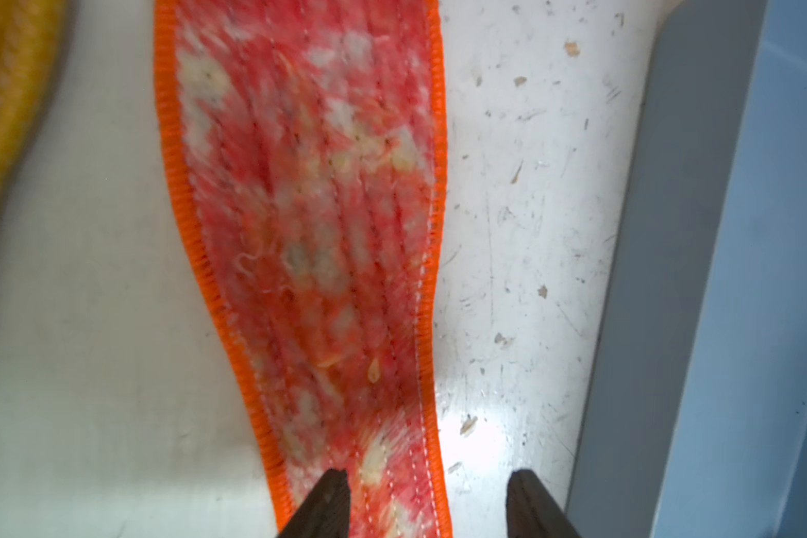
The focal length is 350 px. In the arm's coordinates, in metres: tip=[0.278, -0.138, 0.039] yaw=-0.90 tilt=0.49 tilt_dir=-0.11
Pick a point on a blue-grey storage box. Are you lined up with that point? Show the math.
Blue-grey storage box: at (753, 441)
Where the gripper would land: (407, 442)
Offset right in the image ≈ 0.196 m
Offset up in the image ≈ -0.039 m
Image right, in the arm's axes = (cos(yaw), sin(yaw)) = (cos(-0.90), sin(-0.90)) = (0.622, -0.783)
Image up, in the arm's axes = (-sin(yaw), cos(yaw)) = (0.783, 0.622)
Move = offset right · image right + offset up · image up = 0.196 · (0.622, -0.783) + (-0.039) · (0.783, 0.622) = (0.091, -0.178) m
Target = tip + move = (0.278, -0.138) + (0.091, -0.178) = (0.369, -0.316) m
Length of the move = √(0.091² + (-0.178)²) = 0.200 m
Lined up (within 0.02 m)? 0.200 ≥ 0.02, so no
